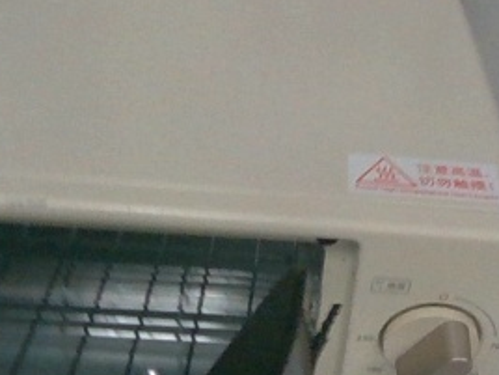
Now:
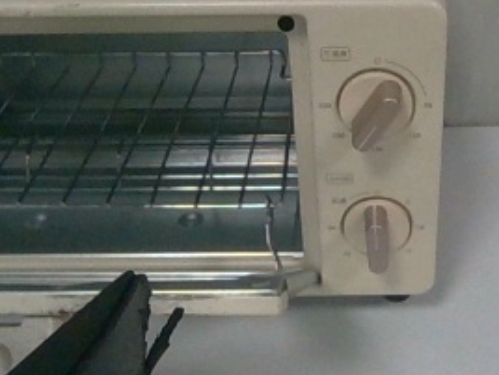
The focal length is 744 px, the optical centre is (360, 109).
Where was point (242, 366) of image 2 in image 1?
out of view
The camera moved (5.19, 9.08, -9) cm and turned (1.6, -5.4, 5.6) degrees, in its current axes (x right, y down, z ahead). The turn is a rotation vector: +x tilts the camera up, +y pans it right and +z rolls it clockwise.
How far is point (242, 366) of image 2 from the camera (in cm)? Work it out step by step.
Same point in image 1: out of view, so can't triangulate
Depth: about 41.2 cm
